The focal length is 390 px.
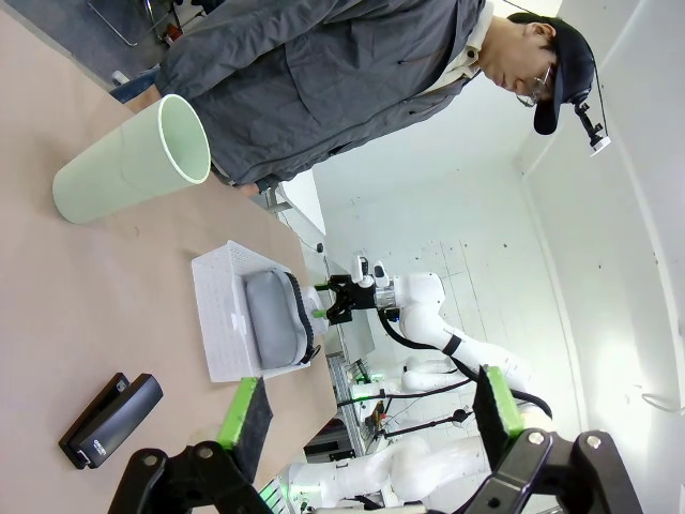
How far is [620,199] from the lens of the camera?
6.453 ft

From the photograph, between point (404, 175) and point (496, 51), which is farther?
point (404, 175)

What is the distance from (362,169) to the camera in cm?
354.6

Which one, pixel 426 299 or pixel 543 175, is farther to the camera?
pixel 543 175

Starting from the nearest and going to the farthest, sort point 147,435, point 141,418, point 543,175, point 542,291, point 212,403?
point 141,418 < point 147,435 < point 212,403 < point 543,175 < point 542,291

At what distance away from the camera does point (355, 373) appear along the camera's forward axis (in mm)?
2309

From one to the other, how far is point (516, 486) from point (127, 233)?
0.484m

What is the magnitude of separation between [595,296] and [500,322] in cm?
101.0

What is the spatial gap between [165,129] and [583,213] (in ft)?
9.574

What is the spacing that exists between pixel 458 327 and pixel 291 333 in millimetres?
3019

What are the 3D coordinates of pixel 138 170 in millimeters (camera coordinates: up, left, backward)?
(79, 175, -294)

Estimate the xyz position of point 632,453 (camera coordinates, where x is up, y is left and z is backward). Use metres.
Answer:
(-1.429, -2.169, -2.078)

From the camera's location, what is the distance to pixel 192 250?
1.914 feet

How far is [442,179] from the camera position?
3.779m

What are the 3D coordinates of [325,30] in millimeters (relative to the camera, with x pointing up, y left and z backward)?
(387, 29, -567)

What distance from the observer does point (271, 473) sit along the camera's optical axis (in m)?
0.613

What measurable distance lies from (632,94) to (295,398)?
2211 mm

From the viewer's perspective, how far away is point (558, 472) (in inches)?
3.17

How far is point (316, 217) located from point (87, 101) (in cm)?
134.1

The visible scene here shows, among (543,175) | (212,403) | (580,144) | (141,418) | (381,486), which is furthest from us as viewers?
(543,175)

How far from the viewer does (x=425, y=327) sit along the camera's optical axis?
95.0 cm

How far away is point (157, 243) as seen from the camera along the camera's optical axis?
495mm
